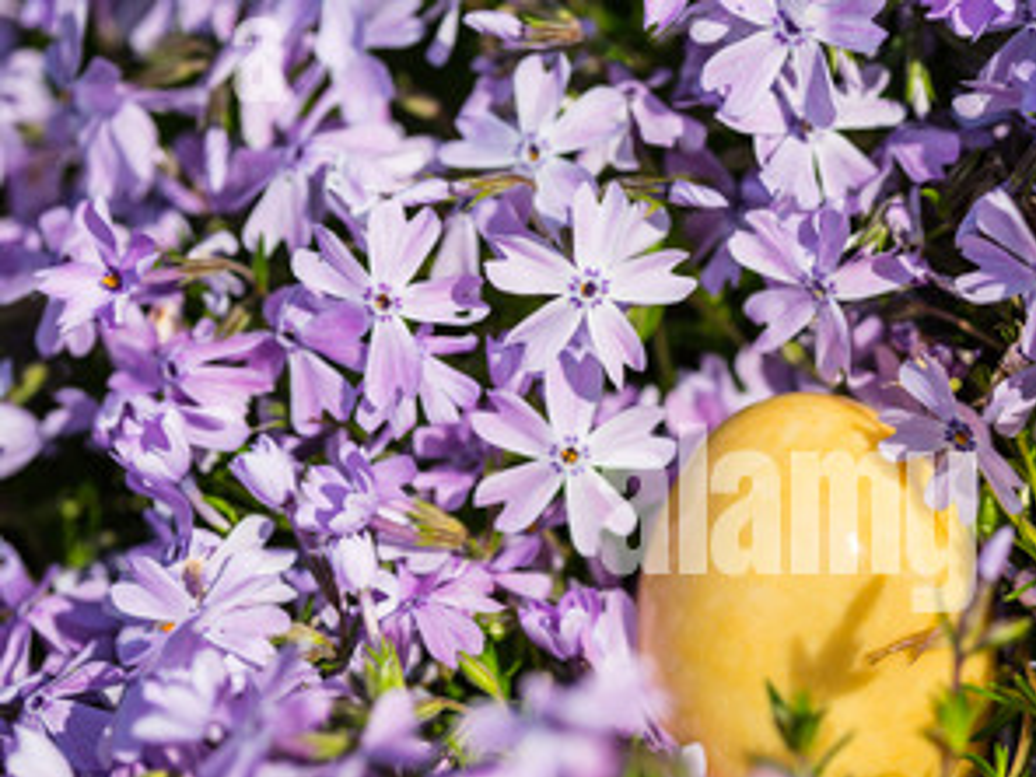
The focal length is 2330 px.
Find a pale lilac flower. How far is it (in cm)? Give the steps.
Position in the image: (390, 295)
Opposite edges: (372, 211), (414, 390)
Size in the image = √((414 - 372)² + (390 - 211)²) = 184 px
Real size ≈ 2.1 cm
Depth = focal length × real size / size in the image = 2330 × 2.1 / 184 = 26.6 cm
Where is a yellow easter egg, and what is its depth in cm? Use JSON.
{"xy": [810, 607], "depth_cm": 25.2}
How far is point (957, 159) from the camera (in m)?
0.272
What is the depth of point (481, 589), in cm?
26.5
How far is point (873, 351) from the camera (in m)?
0.279
